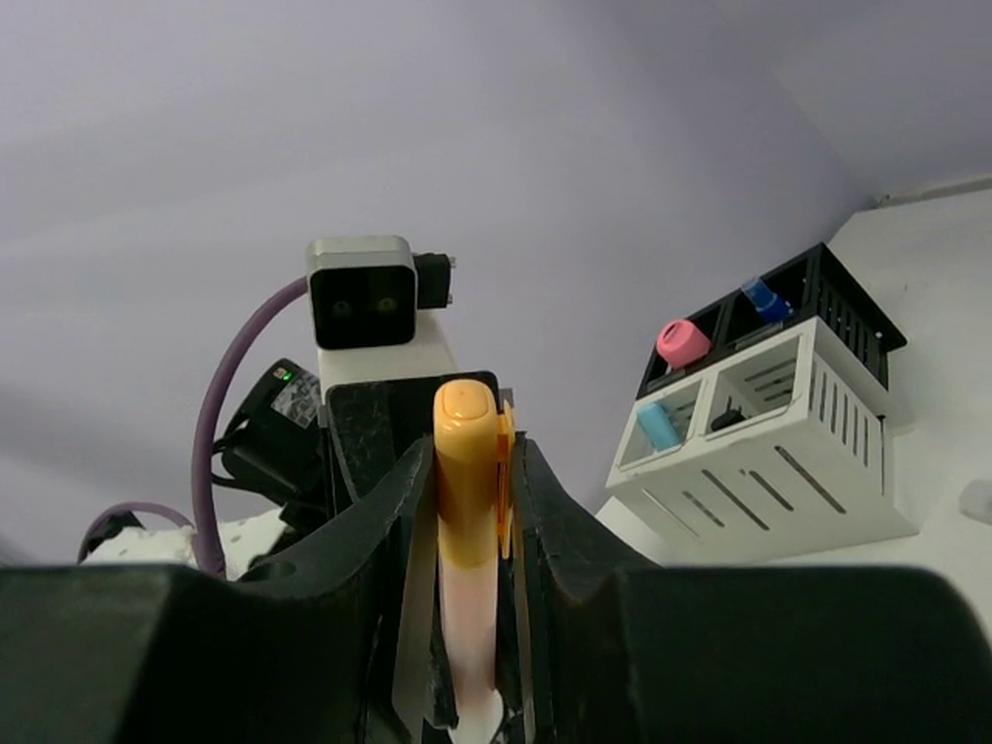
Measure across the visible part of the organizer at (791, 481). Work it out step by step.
Actual size ≈ 21.3 cm
Opposite edges: (611, 468), (883, 421)
Size in pixels = √((883 - 611)² + (468 - 421)²) = 276 px
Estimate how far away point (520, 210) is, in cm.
72.0
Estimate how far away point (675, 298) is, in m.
0.772
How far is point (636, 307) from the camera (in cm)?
76.4
